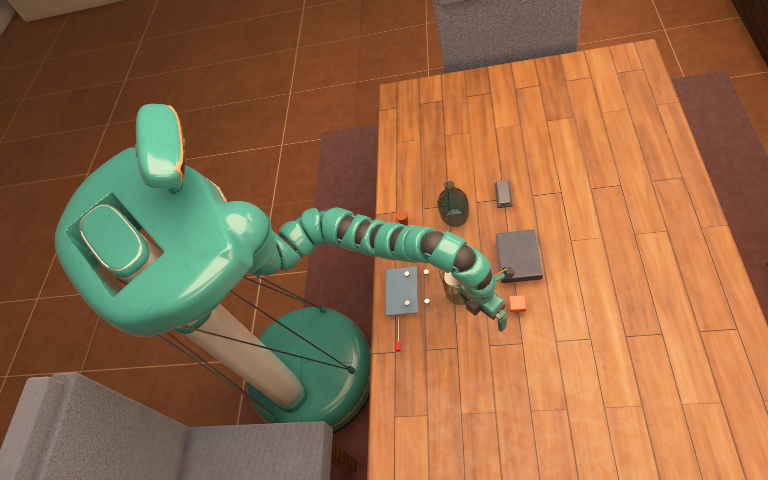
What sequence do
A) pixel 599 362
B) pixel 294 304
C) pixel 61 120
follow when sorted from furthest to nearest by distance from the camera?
1. pixel 61 120
2. pixel 294 304
3. pixel 599 362

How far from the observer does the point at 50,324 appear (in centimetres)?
293.9

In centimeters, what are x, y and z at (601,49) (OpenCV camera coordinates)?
(81.5, -71.4, 204.3)

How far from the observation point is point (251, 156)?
3.290 m

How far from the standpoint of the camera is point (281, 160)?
3.214 meters

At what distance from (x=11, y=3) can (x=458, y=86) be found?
4621mm

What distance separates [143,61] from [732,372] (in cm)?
420.1

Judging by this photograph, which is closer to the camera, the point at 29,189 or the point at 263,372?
the point at 263,372

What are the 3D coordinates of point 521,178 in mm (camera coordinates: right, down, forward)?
(456, -204, 1809)

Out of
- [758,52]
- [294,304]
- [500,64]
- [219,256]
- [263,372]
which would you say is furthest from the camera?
[758,52]

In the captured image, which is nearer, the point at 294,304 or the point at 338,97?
the point at 294,304

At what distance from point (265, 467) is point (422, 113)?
136.0 cm

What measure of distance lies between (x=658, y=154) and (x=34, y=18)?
17.491 ft

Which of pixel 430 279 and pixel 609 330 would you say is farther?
pixel 430 279

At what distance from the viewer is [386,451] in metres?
1.437

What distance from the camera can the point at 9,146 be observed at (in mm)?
3917

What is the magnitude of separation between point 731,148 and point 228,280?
2.443 m

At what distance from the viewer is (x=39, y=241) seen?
3310 mm

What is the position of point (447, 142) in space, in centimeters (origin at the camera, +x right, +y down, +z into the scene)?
(22.9, -35.2, 196.7)

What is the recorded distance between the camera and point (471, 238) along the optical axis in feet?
5.671

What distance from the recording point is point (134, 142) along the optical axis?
361.8cm

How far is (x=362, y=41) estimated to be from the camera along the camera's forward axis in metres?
3.647

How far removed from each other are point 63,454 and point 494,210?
137.4cm
